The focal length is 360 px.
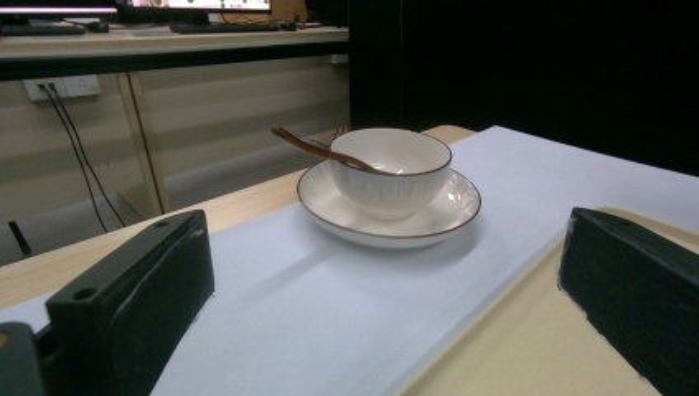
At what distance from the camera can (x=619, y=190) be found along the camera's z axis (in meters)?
0.444

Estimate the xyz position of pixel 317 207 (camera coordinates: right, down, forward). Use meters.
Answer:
(-0.033, 0.009, 0.361)

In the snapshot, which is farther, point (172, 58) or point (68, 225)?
point (68, 225)

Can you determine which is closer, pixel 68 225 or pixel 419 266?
pixel 419 266

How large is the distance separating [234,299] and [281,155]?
1.799 m

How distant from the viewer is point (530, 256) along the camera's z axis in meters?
0.319

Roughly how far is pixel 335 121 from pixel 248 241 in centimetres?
175.0

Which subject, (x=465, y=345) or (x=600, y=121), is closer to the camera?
(x=465, y=345)

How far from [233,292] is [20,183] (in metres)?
1.197

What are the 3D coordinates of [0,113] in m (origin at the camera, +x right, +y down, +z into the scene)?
(-0.955, -0.233, 0.975)

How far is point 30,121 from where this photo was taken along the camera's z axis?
1025 millimetres

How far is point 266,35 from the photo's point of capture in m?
1.420

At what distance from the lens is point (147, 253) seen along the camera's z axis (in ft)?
0.217

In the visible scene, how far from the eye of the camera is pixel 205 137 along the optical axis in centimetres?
146.4

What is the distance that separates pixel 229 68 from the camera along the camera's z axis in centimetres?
143.8

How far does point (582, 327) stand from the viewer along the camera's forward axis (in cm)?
24.3

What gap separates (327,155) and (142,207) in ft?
4.753
